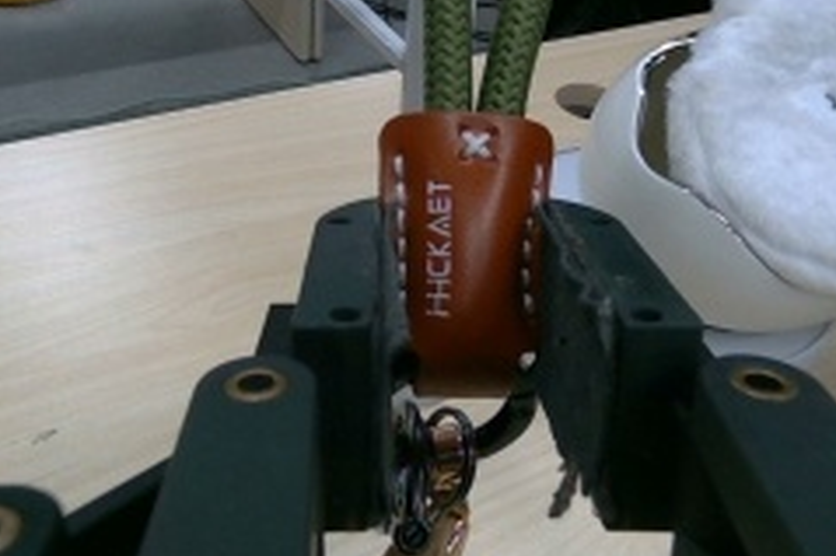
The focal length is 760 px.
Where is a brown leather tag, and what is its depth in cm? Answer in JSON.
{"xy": [466, 162], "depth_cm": 10.2}
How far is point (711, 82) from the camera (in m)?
0.274
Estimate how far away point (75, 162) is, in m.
0.409
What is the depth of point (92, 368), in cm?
30.4
